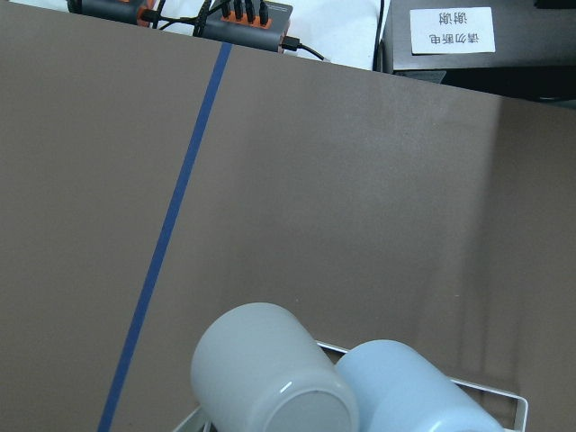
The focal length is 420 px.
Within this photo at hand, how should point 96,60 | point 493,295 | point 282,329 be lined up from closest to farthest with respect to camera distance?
point 282,329 < point 493,295 < point 96,60

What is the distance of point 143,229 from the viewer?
1.202 feet

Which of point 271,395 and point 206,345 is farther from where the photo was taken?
point 206,345

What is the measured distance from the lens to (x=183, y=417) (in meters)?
0.335

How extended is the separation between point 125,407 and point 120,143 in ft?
0.750

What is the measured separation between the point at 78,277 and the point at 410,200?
0.295 meters

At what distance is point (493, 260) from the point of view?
338 mm

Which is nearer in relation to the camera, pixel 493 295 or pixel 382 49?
pixel 493 295

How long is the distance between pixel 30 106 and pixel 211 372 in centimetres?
33.4

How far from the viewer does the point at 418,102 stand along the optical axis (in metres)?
0.367

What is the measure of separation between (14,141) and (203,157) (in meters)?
0.185

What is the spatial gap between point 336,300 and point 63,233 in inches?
9.77

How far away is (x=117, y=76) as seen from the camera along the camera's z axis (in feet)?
1.300

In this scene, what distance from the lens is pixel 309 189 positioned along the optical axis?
1.184ft

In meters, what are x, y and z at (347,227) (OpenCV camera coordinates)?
(0.050, 0.011, 0.352)

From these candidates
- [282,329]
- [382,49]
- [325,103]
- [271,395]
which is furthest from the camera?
[382,49]

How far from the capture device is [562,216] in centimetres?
33.9

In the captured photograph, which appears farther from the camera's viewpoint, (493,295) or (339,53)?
(339,53)

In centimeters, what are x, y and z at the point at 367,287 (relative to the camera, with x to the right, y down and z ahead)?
(6.5, 6.0, 34.2)

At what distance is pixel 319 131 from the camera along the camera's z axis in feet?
1.213

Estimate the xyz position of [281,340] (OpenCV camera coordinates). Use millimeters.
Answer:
(-4, 64, 210)

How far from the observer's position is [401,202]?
35.2 cm

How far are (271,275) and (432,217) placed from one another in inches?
5.65
